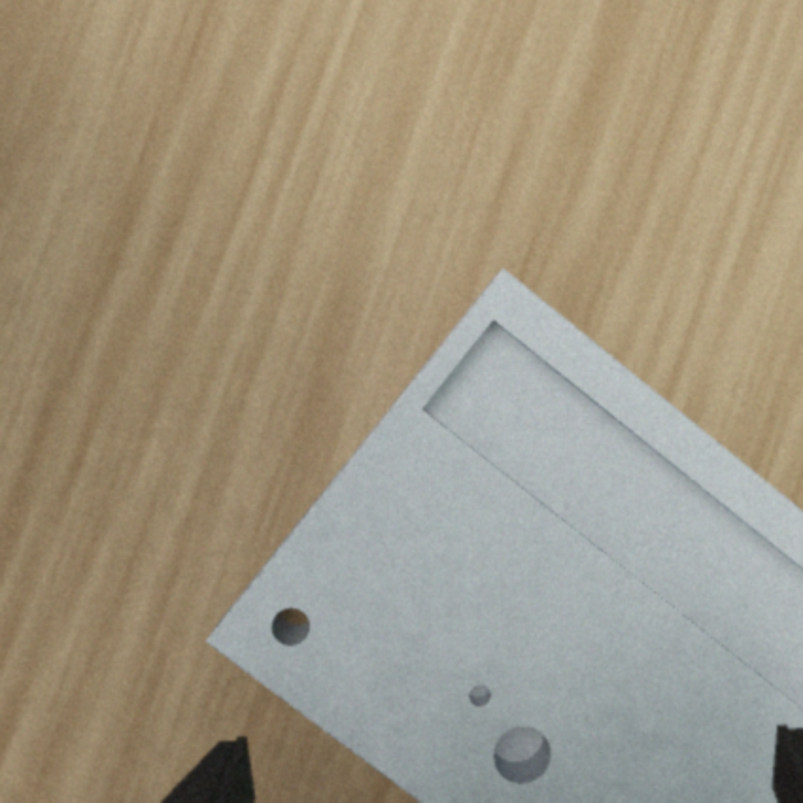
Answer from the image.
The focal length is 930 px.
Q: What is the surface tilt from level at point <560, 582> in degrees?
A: 0
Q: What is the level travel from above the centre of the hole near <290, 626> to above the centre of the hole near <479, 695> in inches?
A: 2
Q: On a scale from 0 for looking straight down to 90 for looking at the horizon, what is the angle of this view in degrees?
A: 4
